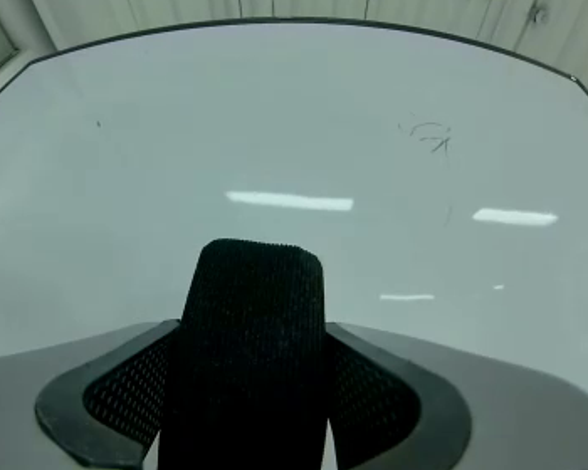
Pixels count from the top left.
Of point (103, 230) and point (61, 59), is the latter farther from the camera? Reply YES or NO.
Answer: YES
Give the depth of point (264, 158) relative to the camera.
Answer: 18.0 cm
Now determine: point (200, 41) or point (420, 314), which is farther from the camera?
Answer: Point (200, 41)
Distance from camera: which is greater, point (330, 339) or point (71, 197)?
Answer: Point (71, 197)
